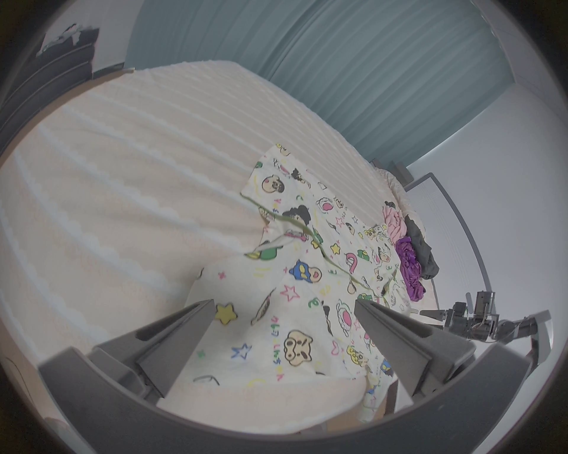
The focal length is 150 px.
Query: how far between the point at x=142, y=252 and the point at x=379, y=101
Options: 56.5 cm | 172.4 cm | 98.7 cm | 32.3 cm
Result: 172.4 cm
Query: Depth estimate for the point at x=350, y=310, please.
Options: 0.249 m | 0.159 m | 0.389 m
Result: 0.249 m
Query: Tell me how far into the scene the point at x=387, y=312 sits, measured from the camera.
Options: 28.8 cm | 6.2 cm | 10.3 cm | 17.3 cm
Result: 6.2 cm
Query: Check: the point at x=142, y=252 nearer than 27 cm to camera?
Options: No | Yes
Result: Yes
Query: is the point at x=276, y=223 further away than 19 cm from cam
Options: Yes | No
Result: Yes
